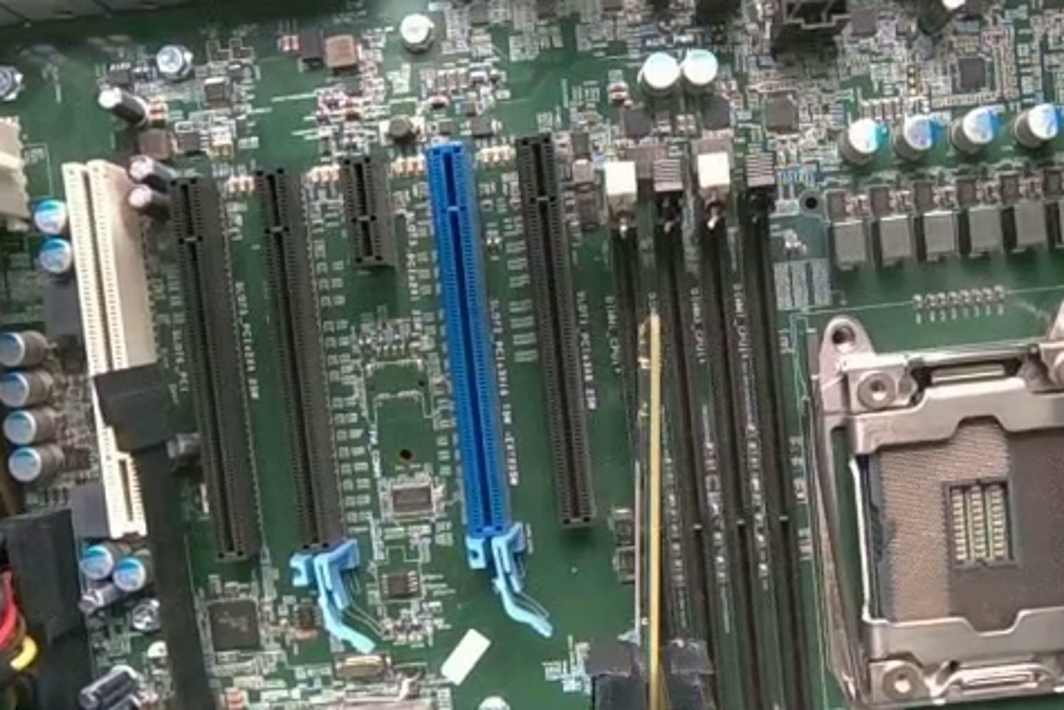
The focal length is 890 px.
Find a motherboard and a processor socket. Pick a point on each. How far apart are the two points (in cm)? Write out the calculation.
Motherboard: pixel (398, 221), depth ≈ 21.0 cm
Processor socket: pixel (975, 466), depth ≈ 20.8 cm
Offset in the image plane ≈ 14.8 cm
Depth offset = 21.0 - 20.8 = 0.2 cm
Distance = √(offset in the image plane² + depth offset²) = √(14.8² + 0.2²) = 14.8 cm
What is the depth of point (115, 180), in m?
0.201
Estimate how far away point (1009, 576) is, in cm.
20.9
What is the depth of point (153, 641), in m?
0.217
